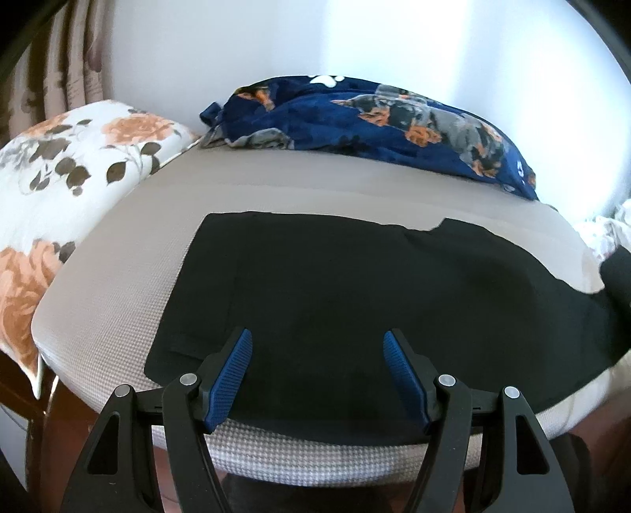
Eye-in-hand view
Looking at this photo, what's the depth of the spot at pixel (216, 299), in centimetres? It's roughly 15.4 centimetres from the lens.
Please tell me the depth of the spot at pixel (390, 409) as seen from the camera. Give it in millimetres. It's 120 millimetres away.
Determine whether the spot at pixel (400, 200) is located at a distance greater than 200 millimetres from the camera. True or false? true
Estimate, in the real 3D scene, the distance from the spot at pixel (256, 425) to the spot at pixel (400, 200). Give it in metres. The distance is about 0.336 metres.
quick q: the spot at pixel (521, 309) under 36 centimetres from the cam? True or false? true
